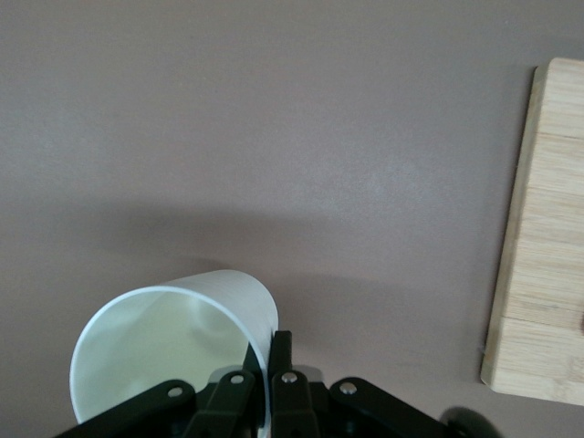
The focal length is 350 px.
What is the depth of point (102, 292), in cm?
26.0
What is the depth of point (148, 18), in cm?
25.1
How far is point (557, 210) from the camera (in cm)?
24.3
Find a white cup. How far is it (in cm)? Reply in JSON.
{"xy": [187, 328], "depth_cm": 20.1}
